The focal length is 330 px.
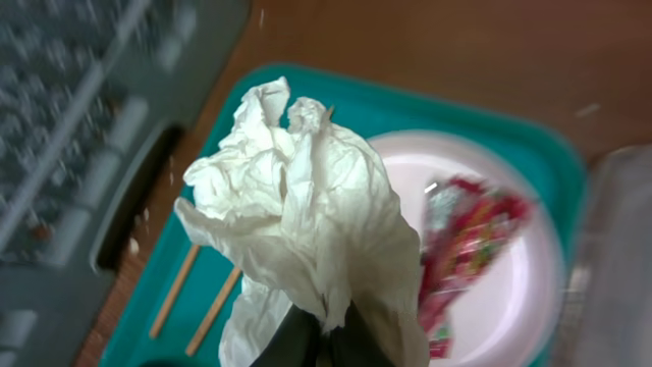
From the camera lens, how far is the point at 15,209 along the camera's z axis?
229 millimetres

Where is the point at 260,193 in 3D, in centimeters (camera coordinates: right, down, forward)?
(-1.9, 0.3, 10.0)

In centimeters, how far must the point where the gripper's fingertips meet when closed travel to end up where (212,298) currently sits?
22.1

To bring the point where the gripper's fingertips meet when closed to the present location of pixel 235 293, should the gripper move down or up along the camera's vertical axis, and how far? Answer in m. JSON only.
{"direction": "down", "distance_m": 0.059}

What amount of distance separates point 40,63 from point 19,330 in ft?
0.657

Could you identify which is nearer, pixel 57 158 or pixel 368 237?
pixel 368 237

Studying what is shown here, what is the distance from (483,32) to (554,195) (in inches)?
6.28

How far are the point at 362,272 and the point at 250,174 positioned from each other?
4.4 cm

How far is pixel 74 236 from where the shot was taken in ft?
0.885

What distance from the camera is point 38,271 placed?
0.252m

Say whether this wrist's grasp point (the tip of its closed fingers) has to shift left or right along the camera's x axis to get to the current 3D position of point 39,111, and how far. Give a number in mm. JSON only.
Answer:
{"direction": "left", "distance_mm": 196}

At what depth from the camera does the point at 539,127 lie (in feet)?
0.807

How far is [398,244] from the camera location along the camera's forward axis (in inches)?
3.78

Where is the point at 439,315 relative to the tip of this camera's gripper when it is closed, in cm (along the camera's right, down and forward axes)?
(8.1, 5.7, 13.2)

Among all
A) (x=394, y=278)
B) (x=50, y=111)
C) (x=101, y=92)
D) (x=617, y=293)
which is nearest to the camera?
(x=394, y=278)

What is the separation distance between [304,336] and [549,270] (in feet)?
0.708

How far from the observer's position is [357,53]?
12.71 inches

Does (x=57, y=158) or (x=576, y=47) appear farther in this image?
(x=576, y=47)

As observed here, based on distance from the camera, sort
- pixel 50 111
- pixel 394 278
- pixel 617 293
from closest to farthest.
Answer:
pixel 394 278
pixel 617 293
pixel 50 111

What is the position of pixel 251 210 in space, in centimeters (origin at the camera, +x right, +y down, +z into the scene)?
(-2.1, 0.8, 9.8)

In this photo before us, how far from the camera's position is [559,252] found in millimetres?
223

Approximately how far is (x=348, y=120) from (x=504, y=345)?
0.206 m

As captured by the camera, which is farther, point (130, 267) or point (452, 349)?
point (130, 267)

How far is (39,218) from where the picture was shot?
0.799 feet

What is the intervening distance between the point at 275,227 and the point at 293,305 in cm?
2.2

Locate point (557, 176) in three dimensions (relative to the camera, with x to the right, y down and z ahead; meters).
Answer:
(0.171, -0.004, 0.239)

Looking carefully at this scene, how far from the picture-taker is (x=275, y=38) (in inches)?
13.88
